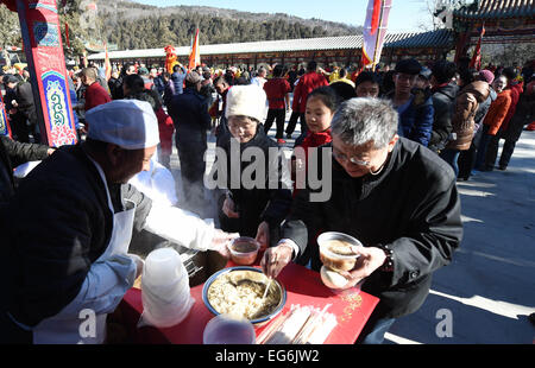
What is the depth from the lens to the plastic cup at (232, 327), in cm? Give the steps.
Edge pixels: (203, 332), (255, 332)
Real size across the line of sight ≈ 20.9 cm
Size in pixels = 255 - 203 = 52 px
Focal length ≈ 280 px
Distance from the camera = focal length · real size / size in pixels = 280 · 20.9 / 52 = 112.5 cm
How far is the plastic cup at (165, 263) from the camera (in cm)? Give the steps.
Edge pixels: (144, 263), (182, 263)
Real size across the line of sight ≈ 16.5 cm
Size in pixels = 182 - 144 = 38 px
Distance from the camera = focal length · real size / size in pixels = 280 · 16.5 / 38 = 121.6 cm
